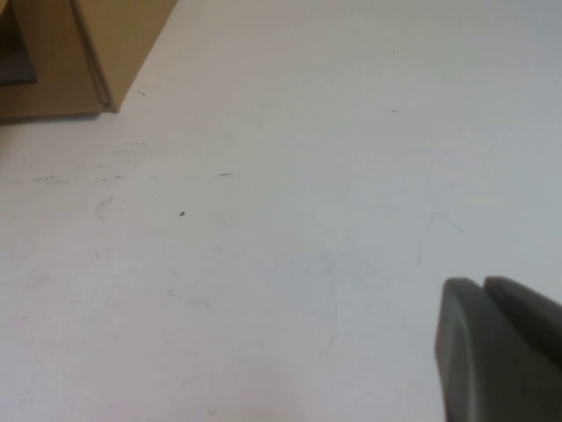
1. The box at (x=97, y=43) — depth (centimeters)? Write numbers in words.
Forty-four centimetres.
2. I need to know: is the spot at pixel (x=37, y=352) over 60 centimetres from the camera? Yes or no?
No.
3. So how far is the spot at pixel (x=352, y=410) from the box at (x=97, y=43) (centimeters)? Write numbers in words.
Thirty-five centimetres.
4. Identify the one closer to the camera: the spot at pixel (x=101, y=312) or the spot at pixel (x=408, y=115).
The spot at pixel (x=101, y=312).
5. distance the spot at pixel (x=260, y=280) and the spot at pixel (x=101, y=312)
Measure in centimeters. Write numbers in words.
Nine centimetres.
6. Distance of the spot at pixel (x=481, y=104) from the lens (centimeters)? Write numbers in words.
Forty-three centimetres.
